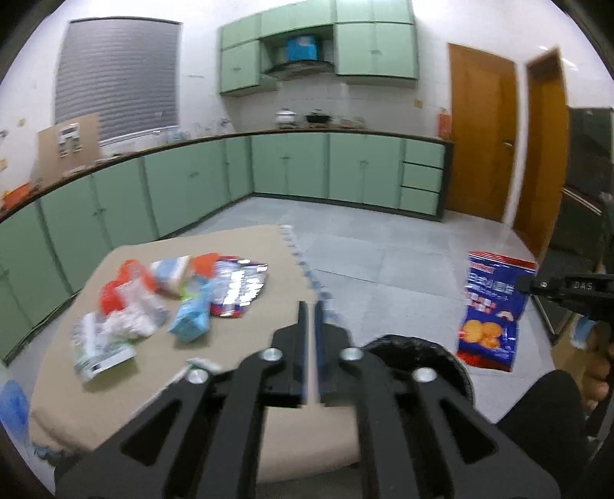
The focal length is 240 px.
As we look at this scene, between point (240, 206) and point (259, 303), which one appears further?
point (240, 206)

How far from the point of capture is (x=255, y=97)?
261.4 centimetres

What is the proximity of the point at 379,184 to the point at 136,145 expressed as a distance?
2.274 m

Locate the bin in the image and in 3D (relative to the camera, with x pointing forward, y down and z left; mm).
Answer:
(418, 353), at (507, 254, -275)

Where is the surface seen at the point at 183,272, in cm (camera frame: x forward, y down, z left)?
(38.8, 3.7, 22.8)

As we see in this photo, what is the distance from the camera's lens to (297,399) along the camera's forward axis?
7.0 cm

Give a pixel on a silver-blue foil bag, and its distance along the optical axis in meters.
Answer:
[237,288], 0.374 meters

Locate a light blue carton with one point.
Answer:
(192, 318)

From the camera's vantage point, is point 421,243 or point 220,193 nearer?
point 421,243

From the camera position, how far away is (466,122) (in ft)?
6.019

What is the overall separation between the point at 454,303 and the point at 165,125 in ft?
9.318

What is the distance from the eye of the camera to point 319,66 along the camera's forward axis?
1835mm

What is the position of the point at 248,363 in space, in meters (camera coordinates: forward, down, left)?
(0.076, 0.040, 0.021)

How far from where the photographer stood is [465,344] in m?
0.173

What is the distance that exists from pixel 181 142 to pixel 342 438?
82.48 inches

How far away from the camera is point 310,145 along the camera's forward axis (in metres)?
2.175

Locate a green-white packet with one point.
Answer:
(99, 353)

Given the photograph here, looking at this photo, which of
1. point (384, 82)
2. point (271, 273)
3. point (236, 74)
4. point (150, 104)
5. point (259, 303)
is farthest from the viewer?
point (236, 74)

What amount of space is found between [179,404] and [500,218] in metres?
3.148

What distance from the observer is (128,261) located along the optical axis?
365 mm

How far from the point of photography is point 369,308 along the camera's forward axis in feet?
3.508

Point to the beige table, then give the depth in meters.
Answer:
(250, 245), 0.538 meters
